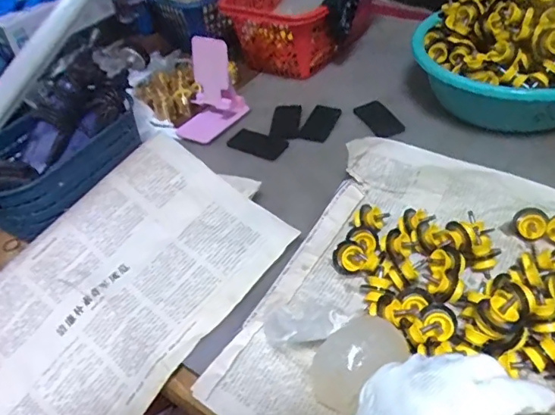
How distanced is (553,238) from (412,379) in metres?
0.263

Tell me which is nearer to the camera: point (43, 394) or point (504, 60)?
point (43, 394)

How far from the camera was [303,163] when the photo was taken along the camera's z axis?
25.24 inches

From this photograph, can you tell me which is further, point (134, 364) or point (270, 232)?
point (270, 232)

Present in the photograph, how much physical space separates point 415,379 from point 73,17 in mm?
677

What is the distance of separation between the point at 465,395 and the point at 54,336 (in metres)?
0.386

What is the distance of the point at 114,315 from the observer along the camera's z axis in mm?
484

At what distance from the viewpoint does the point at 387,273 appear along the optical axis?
46.6 centimetres

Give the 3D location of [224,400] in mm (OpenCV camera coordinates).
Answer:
(-45, 165, 408)

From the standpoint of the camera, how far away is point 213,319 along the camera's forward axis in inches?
18.30

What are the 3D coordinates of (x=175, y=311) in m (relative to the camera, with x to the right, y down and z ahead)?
(-0.101, 0.103, 0.474)

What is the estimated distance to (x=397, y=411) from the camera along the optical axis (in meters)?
0.311

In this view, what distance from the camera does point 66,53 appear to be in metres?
0.733

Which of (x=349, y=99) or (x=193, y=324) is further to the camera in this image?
(x=349, y=99)

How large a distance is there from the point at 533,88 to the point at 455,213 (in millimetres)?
177

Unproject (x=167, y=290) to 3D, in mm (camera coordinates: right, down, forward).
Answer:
(-112, 84, 488)

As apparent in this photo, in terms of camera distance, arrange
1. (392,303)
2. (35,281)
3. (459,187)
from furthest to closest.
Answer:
(459,187) > (35,281) > (392,303)

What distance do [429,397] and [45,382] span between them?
357 mm

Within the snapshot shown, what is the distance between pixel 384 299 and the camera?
434 mm

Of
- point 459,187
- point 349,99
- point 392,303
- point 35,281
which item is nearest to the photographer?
point 392,303

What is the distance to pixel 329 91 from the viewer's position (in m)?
0.753

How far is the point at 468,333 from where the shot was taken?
410mm

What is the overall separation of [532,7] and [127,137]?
1.702 ft
